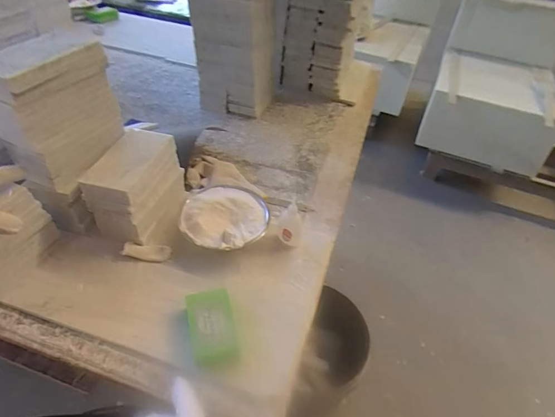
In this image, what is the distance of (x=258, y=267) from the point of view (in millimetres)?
590

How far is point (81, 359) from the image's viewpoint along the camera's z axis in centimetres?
47.8

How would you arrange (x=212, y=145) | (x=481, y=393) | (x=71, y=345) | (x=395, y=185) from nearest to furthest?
(x=71, y=345) < (x=212, y=145) < (x=481, y=393) < (x=395, y=185)

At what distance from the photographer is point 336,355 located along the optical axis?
3.466 feet

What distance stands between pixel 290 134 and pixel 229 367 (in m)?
0.556

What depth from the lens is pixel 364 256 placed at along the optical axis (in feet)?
5.395

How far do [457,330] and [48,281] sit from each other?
54.74 inches

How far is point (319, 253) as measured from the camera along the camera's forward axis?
0.614m

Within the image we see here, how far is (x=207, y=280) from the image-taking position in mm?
566

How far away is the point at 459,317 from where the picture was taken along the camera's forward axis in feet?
4.770

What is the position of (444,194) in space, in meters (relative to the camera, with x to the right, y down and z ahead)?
(0.839, -0.069, 1.850)

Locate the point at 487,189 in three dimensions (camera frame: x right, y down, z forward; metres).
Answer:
(1.019, -0.091, 1.788)

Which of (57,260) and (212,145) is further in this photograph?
(212,145)

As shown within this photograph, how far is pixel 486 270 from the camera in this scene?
1.621 meters

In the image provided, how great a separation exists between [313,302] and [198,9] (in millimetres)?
586

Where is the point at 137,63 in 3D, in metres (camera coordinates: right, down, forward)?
(-0.394, -0.408, 1.034)

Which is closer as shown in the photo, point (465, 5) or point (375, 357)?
point (375, 357)

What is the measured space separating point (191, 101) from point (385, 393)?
1133 mm

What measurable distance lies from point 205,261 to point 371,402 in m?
0.941

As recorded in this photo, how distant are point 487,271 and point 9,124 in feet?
5.733

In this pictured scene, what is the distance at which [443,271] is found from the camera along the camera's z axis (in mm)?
1612

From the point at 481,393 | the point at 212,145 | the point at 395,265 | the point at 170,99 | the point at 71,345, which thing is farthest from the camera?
the point at 395,265

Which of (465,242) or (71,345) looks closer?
(71,345)
